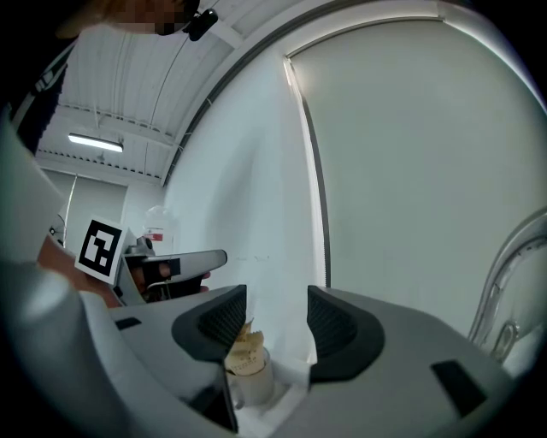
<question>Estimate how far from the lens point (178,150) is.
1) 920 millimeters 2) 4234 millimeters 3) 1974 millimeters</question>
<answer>3) 1974 millimeters</answer>
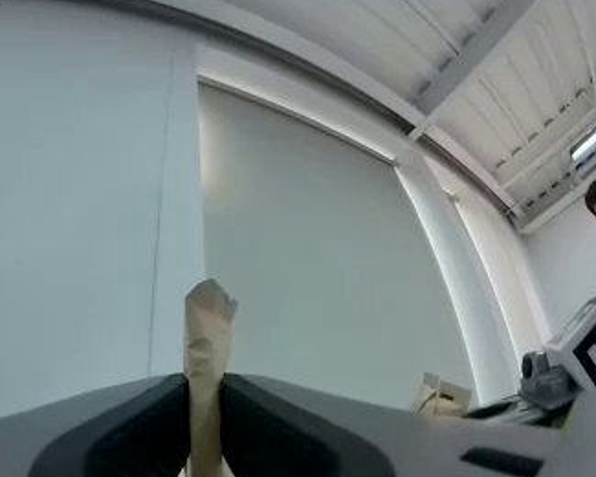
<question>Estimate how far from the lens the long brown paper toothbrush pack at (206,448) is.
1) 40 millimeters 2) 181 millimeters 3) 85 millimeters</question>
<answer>3) 85 millimeters</answer>
